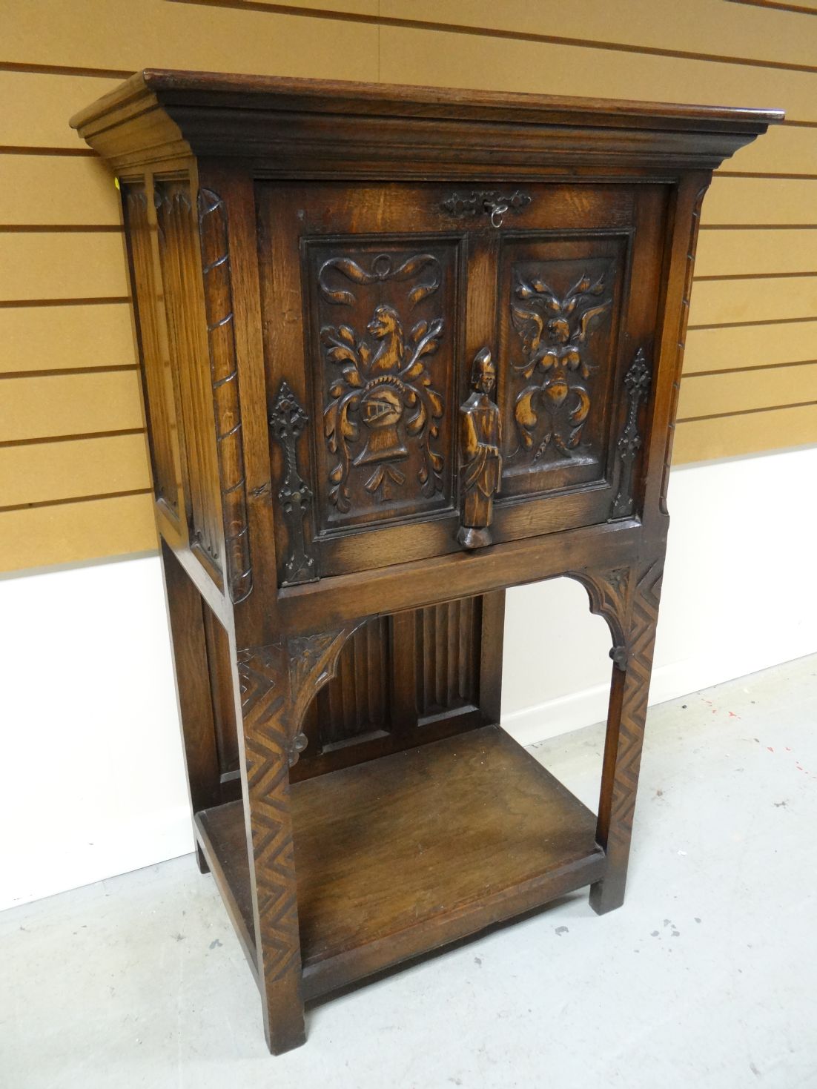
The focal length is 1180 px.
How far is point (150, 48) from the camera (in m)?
1.68
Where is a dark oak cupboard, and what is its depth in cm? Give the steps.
Pixel: (399, 482)
Edges: (293, 1047), (415, 94)
Size in the image = √((415 - 293)² + (1047 - 94)²) = 961 px
Actual size ≈ 127.8 cm
Distance from the camera = focal length · actual size / size in the image = 1180 · 127.8 / 961 = 156.9 cm
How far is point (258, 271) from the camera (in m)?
1.37
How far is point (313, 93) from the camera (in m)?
1.28
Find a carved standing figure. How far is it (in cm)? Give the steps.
Pixel: (478, 454)
Edges: (474, 545), (485, 348)
Size in the image = √((485 - 474)² + (545 - 348)²) = 197 px
Actual size ≈ 26.1 cm
Distance from the camera = focal length · actual size / size in the image = 1180 · 26.1 / 197 = 156.3 cm
